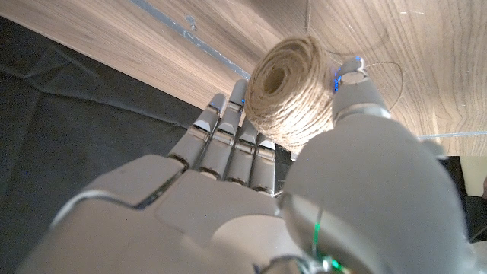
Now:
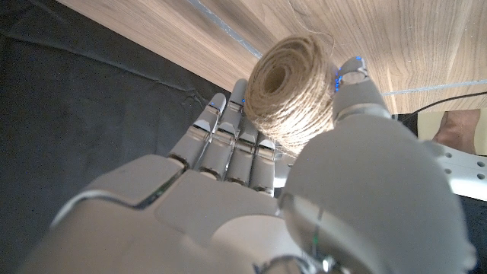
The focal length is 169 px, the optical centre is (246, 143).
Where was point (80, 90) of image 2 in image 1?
[100, 138]
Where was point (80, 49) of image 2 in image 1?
[105, 98]
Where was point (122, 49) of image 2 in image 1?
[144, 95]
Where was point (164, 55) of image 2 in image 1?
[184, 99]
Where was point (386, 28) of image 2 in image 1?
[434, 73]
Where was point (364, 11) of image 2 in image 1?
[406, 57]
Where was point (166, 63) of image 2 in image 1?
[185, 106]
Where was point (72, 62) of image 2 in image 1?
[96, 111]
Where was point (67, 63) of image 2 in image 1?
[91, 112]
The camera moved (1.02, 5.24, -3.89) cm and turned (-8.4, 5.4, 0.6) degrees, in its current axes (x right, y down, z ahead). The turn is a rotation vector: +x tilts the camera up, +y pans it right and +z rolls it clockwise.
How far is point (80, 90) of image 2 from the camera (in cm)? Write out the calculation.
Same point in image 1: (100, 138)
Lens distortion: small, but non-square pixels can throw off triangulation
Estimated depth ~ 40.7 cm
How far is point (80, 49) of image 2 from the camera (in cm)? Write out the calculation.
Same point in image 1: (105, 98)
Lens distortion: small, but non-square pixels can throw off triangulation
Estimated depth ~ 40.3 cm
